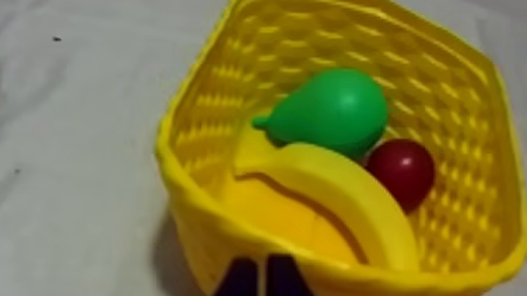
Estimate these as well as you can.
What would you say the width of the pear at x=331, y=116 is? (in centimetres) My estimate is 7.2 centimetres.
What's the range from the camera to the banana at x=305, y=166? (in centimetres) The banana at x=305, y=166 sits about 34.4 centimetres away.
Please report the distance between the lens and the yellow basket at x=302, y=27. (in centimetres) 36.7 centimetres.
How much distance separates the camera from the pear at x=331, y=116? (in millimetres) Depth: 350 millimetres.
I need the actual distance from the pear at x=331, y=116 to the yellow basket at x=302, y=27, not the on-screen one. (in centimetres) Approximately 6.7 centimetres.
